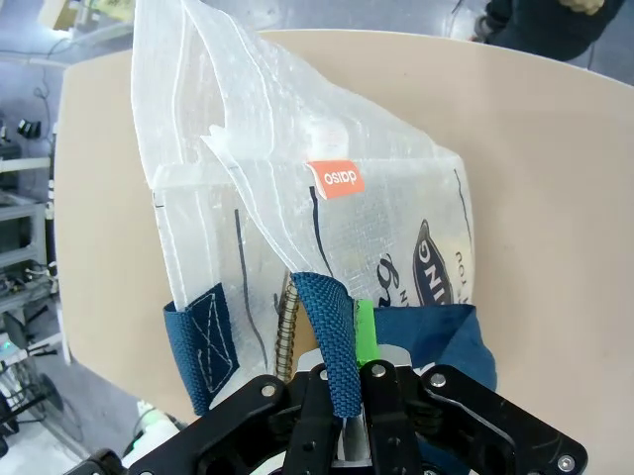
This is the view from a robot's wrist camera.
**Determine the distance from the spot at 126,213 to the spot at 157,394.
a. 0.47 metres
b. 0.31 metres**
b

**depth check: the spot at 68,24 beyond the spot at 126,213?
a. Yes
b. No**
a

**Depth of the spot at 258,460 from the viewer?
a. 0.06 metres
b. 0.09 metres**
b

